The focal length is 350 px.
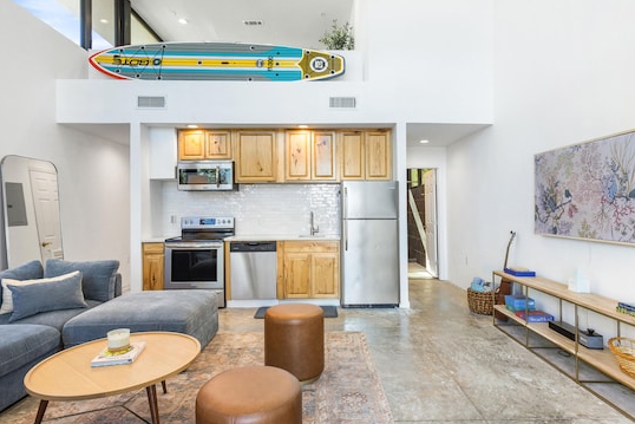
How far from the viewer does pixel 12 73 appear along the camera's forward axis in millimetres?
3889

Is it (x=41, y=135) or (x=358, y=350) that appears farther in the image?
(x=41, y=135)

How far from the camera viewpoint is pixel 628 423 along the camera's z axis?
6.83 ft

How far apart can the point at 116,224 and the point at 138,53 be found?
2646 mm

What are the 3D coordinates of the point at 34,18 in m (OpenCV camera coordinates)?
(-3.24, -2.23, 4.15)

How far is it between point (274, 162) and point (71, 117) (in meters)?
2.59

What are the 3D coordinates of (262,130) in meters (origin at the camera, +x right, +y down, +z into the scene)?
(-0.76, -1.13, 4.94)

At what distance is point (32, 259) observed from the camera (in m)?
3.96

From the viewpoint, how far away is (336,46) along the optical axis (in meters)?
5.48

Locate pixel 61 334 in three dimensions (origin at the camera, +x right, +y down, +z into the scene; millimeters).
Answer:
(-1964, 944, 2798)

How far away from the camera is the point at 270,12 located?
6.37 metres

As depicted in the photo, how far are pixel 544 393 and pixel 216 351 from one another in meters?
2.64

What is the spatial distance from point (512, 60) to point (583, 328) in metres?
2.96

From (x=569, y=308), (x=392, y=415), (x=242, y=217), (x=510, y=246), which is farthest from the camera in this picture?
(x=242, y=217)

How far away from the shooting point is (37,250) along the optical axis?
13.3ft

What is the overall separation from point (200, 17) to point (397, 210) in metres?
5.23

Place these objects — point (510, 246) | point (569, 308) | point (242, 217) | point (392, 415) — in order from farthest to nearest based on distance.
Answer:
point (242, 217) > point (510, 246) > point (569, 308) > point (392, 415)

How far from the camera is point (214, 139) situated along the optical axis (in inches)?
195

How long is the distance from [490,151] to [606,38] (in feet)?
6.54

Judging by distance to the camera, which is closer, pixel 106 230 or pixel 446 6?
pixel 446 6

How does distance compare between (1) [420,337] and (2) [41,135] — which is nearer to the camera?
(1) [420,337]

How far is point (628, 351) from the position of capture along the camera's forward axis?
2314 mm

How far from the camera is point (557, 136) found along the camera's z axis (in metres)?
3.29
